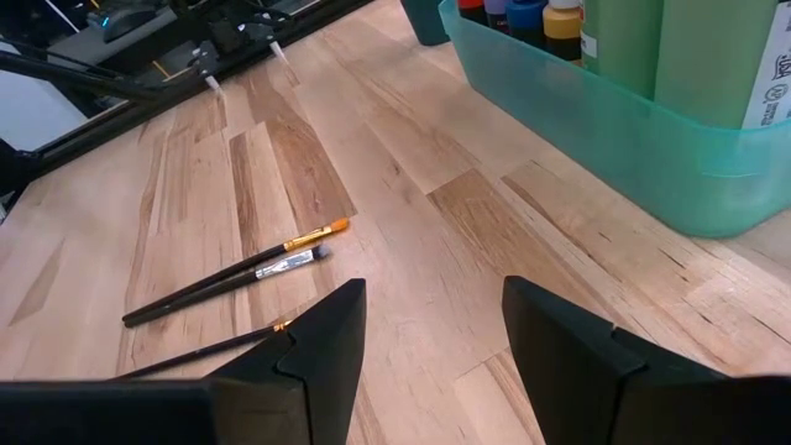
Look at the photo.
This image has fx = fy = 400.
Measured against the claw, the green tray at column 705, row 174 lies right.
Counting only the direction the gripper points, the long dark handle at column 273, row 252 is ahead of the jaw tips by 15.3 cm.
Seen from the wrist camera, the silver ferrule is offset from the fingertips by 7.9 cm to the left.
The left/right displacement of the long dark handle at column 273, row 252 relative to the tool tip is 10.0 cm to the left.
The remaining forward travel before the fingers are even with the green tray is 5.1 cm.
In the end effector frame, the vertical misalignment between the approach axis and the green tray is 2.0 cm up.
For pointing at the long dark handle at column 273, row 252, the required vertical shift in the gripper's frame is down.
